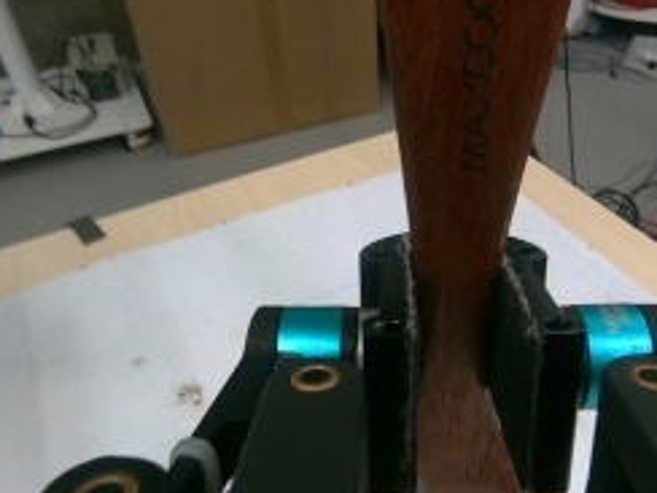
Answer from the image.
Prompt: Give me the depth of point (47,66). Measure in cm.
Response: 232.5 cm

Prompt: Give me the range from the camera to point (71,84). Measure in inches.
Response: 86.8 in

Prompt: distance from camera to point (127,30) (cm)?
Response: 236.8 cm

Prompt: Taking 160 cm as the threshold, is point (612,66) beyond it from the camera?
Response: yes

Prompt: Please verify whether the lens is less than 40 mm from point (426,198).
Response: no

